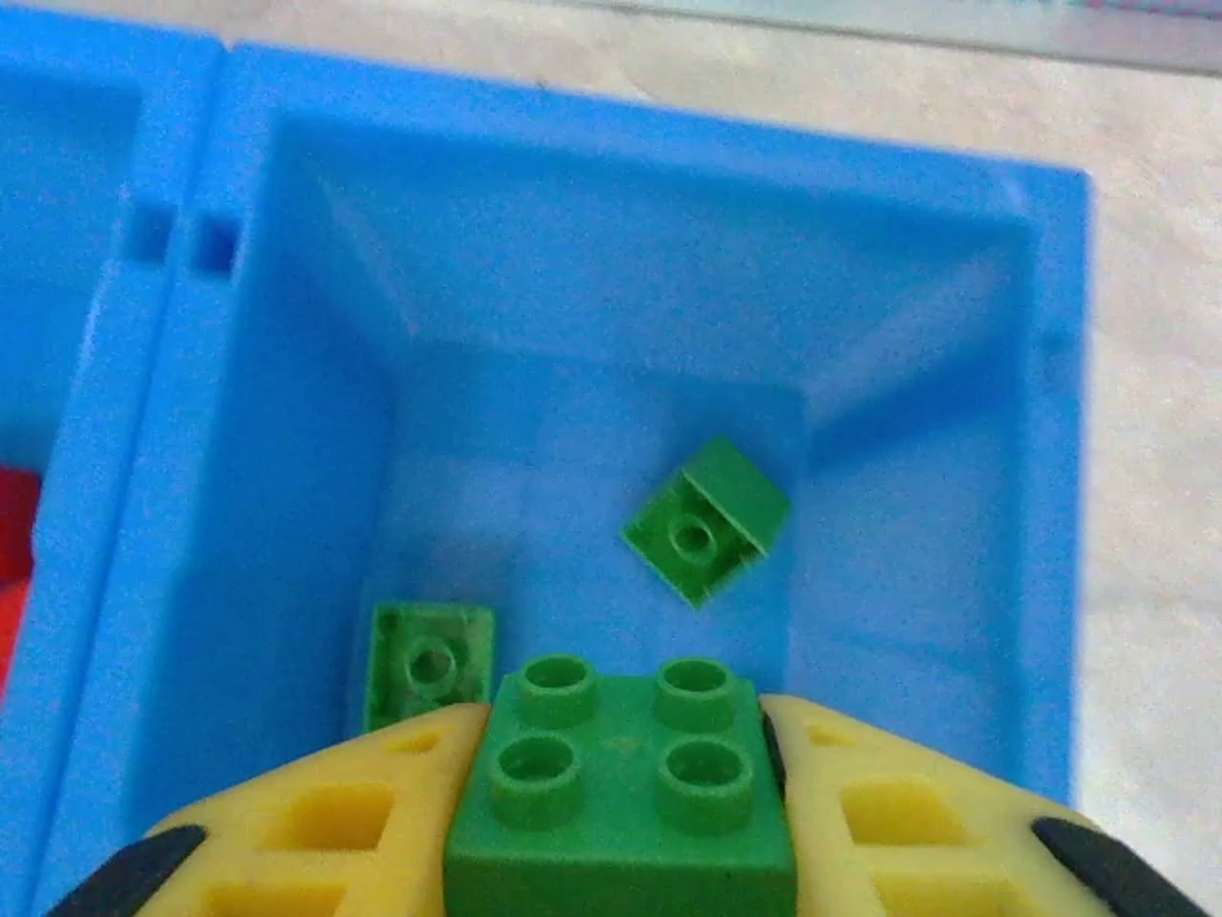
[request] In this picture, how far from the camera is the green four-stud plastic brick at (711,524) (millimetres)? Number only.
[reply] 204
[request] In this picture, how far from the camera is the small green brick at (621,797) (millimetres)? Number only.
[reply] 69
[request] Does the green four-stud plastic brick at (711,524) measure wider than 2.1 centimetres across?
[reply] yes
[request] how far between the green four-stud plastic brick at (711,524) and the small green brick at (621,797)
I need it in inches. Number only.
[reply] 5.5
